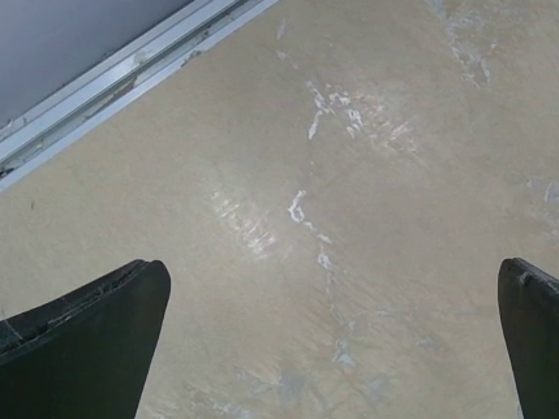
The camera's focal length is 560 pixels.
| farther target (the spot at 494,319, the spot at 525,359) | The spot at 494,319. |
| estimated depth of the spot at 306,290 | 32.2 centimeters. |
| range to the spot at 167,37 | 35.8 centimeters. |
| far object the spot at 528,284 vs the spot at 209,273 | The spot at 209,273. |
